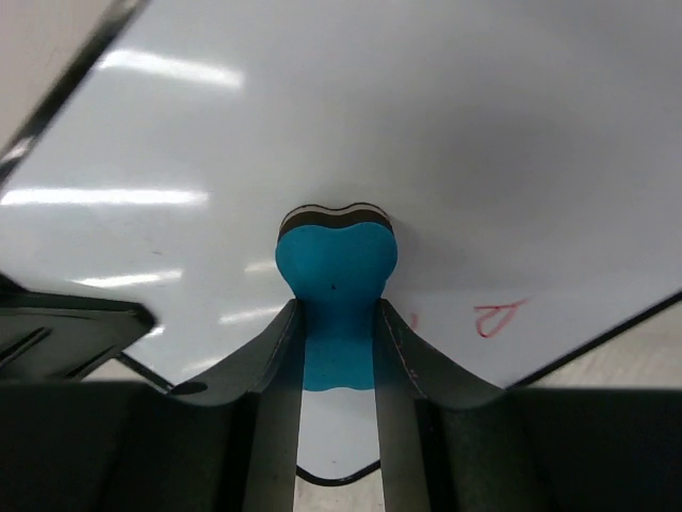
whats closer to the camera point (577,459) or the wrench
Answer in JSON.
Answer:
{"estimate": null}
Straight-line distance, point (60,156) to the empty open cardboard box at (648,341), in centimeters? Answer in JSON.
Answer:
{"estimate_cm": null}
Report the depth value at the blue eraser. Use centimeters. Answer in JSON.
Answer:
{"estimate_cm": 14.0}
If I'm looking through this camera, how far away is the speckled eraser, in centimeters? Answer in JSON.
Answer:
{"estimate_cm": null}
